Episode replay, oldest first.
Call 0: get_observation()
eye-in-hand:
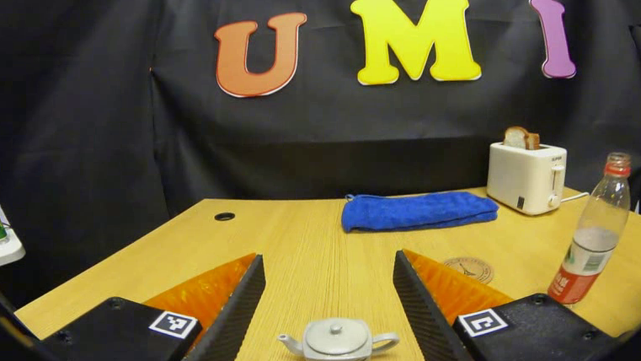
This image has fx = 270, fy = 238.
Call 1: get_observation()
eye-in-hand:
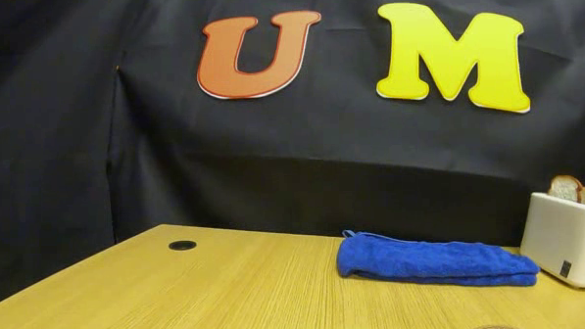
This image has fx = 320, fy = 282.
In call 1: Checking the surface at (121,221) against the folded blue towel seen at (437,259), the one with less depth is the folded blue towel seen at (437,259).
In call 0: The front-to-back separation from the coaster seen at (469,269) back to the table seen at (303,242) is 16.1 centimetres.
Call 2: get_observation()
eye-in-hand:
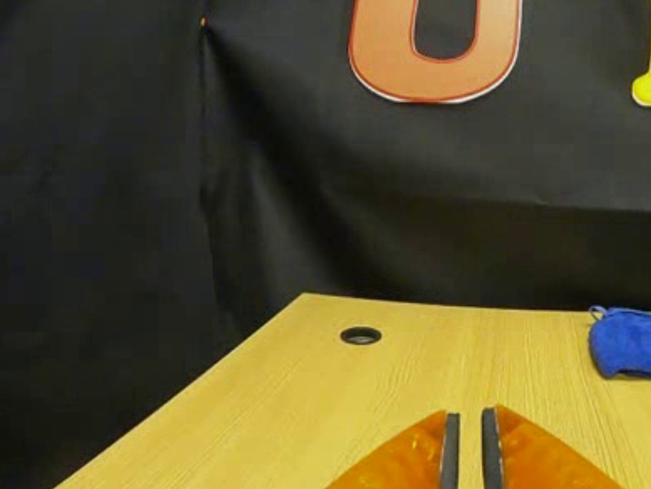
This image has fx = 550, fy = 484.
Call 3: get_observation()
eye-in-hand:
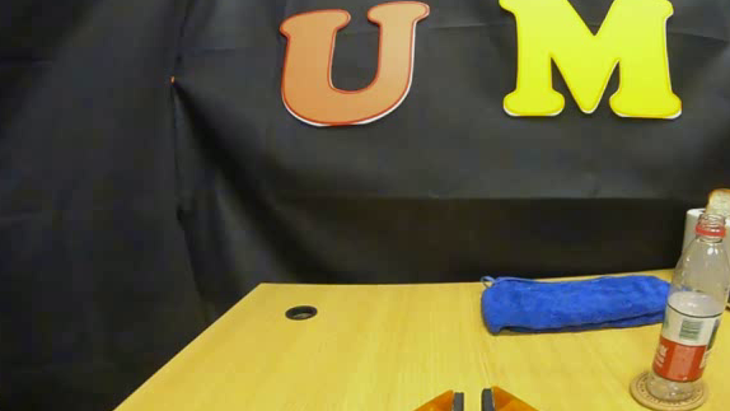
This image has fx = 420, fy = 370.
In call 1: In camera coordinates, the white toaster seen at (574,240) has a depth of 32.6 centimetres.
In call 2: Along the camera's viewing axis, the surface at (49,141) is 69.5 centimetres out.
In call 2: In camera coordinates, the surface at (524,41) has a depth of 66.1 centimetres.
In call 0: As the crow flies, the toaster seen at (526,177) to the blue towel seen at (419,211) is 24.2 centimetres.
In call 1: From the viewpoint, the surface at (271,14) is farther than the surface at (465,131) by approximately 16.1 centimetres.
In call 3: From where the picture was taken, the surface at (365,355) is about 48.4 centimetres away.
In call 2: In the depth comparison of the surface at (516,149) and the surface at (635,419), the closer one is the surface at (635,419).
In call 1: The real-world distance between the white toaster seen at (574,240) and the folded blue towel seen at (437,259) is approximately 23.8 centimetres.
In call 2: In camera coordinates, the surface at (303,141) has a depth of 81.5 centimetres.
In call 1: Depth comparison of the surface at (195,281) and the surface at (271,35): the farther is the surface at (271,35).
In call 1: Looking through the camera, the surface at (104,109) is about 74.2 centimetres away.
